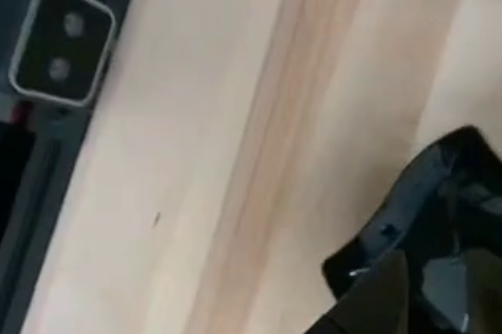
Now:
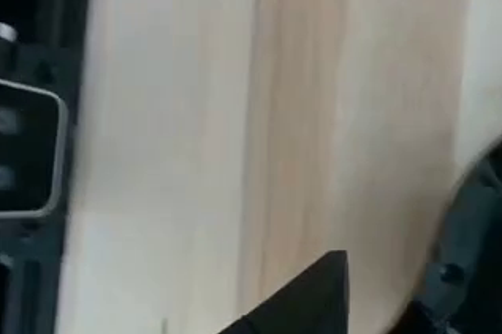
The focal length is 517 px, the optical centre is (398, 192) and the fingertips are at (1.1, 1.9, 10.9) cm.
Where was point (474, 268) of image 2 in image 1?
[409, 227]
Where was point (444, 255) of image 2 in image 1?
[388, 212]
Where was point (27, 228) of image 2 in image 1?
[58, 113]
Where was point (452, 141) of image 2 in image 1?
[415, 126]
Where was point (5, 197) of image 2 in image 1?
[59, 85]
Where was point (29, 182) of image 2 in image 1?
[77, 77]
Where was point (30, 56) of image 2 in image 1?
out of view
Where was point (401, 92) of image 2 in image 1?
[386, 78]
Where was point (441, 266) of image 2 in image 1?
[383, 222]
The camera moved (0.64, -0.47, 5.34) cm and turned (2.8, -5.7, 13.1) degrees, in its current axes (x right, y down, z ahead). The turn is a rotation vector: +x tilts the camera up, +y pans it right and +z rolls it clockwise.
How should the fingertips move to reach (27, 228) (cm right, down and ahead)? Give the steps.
Match in image 1: (58, 113)
Lens distortion: small
Corrected for the turn = (58, 113) rotated by (-2.8, 5.7, -13.1) degrees = (122, 211)
Parallax in x = 122 − 27 = 95 px
Pixels from centre = 122 − 398 = -276 px
Depth = (focal length × move right − pixels from centre × move ahead) ÷ parallax = (517 × 0.64 − (-276) × 5.34) ÷ 95 = (330.88 − (-1473.84)) ÷ 95 = 1804.72 ÷ 95 = 19.0 cm
Right of the camera = (x − centre x) × depth ÷ focal length = (27 − 398) × 19.0 ÷ 517 = -13.6 cm
Down from the camera = (y − centre y) × depth ÷ focal length = (228 − 192) × 19.0 ÷ 517 = 1.3 cm
From the fingertips = (right, down, depth) − fingertips = (-13.6, 1.3, 19.0) − (1.1, 1.9, 10.9) = (-14.7, -0.6, 8.1) cm
Between the fingers? no
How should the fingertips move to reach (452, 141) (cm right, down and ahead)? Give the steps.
Match in image 1: (415, 126)
Lens distortion: small
Corrected for the turn = (415, 126) rotated by (-2.8, 5.7, -13.1) degrees = (454, 143)
Parallax in x = 454 − 452 = 2 px, too small to triangulate
Depth ≈ 18.0 cm
Right of the camera = (x − centre x) × depth ÷ focal length = (452 − 398) × 18.0 ÷ 517 = 1.9 cm
Down from the camera = (y − centre y) × depth ÷ focal length = (141 − 192) × 18.0 ÷ 517 = -1.8 cm
From the fingertips = (right, down, depth) − fingertips = (1.9, -1.8, 18.0) − (1.1, 1.9, 10.9) = (0.8, -3.7, 7.1) cm
Between the fingers? no
